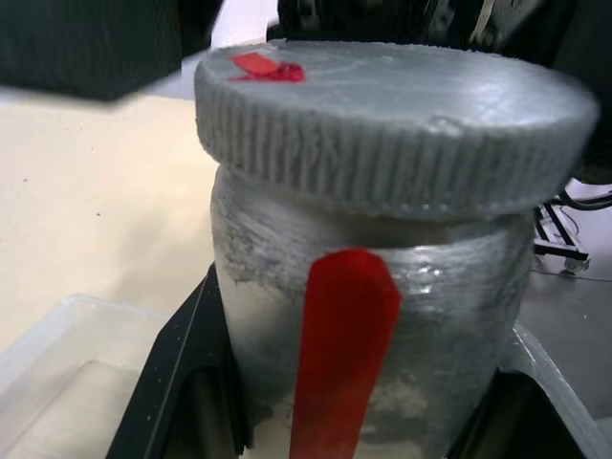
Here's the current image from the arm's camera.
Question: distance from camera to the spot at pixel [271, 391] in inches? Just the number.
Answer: 2.3

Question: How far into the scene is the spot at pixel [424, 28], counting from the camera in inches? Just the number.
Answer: 4.4

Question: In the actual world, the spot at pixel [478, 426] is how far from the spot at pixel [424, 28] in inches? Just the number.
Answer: 4.2

